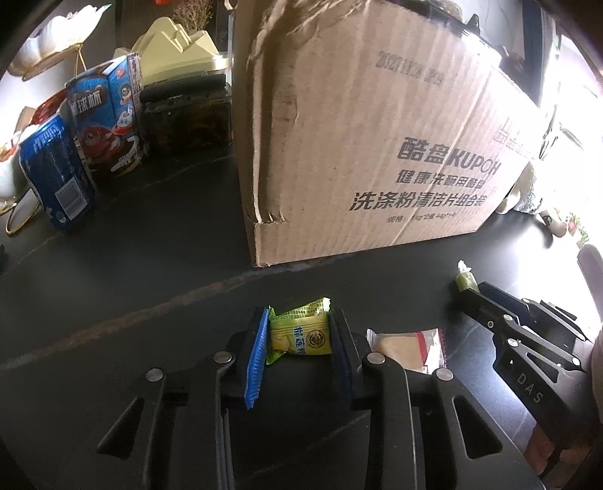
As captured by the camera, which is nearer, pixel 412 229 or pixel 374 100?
pixel 374 100

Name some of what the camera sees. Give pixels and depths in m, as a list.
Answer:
- green packet [302,334]: 0.110 m

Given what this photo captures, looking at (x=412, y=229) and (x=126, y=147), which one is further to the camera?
(x=126, y=147)

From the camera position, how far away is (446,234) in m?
0.179

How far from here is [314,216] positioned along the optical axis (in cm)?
11.7

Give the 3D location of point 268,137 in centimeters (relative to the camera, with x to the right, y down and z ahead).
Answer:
(-1.1, -4.2, 7.4)

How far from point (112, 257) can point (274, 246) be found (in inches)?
5.31

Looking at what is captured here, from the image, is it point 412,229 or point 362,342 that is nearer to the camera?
point 362,342

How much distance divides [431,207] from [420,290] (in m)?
0.060

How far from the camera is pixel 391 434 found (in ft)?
0.138

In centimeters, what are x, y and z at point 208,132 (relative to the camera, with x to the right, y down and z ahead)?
(-10.1, -13.9, 21.9)

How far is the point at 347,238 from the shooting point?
14.3 cm

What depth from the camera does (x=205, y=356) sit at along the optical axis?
112 mm

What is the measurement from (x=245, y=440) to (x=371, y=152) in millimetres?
150

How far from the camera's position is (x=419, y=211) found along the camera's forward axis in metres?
0.136

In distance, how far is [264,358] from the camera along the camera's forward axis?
10.1 cm

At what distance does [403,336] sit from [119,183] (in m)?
0.300

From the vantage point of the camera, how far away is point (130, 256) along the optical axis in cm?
14.3
